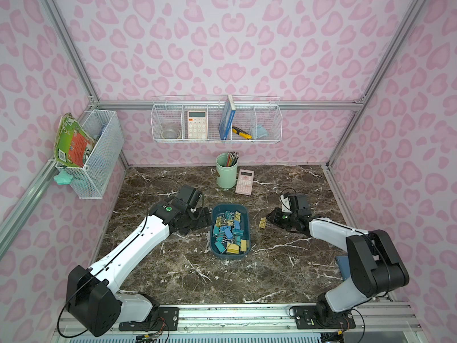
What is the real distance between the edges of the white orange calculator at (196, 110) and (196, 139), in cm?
12.7
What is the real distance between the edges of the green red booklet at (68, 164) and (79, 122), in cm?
16.4
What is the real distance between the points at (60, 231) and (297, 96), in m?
1.10
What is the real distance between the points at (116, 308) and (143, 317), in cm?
22.5
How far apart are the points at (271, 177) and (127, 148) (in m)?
0.81
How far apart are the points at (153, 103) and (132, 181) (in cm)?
45.0
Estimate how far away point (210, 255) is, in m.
0.90
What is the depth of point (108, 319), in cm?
42.9
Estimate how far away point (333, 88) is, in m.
0.94
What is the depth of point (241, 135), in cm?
98.3
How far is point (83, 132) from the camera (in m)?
0.80
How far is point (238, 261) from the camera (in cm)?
88.3
